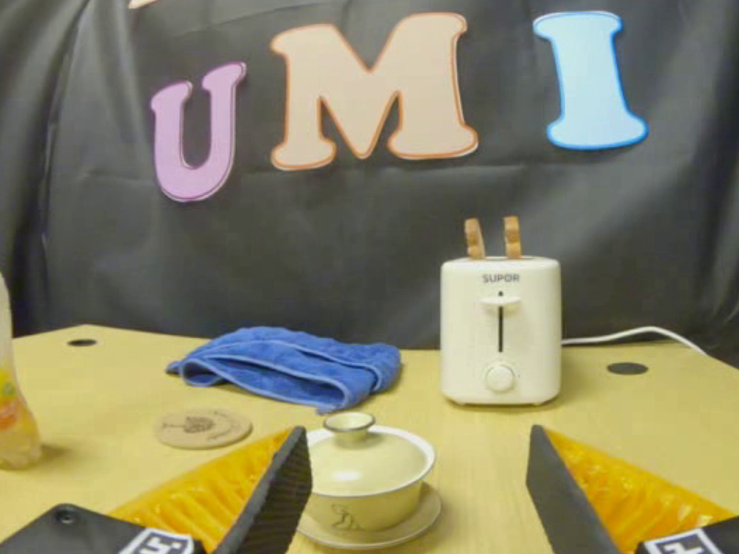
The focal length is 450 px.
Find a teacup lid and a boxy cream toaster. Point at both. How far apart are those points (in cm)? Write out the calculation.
Teacup lid: pixel (370, 459), depth: about 20.7 cm
Boxy cream toaster: pixel (502, 291), depth: about 43.5 cm
Difference in the image plane: about 12.8 cm
Depth difference = 43.5 - 20.7 = 22.8 cm
Total distance = sqrt(difference in the image plane^2 + depth difference^2) = sqrt(12.8^2 + 22.8^2) = 26.1 cm
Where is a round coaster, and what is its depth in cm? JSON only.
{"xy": [197, 428], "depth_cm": 34.4}
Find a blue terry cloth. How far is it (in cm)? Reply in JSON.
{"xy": [314, 372], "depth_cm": 46.4}
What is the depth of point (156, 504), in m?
0.080
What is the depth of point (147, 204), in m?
0.804
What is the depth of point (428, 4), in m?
0.731
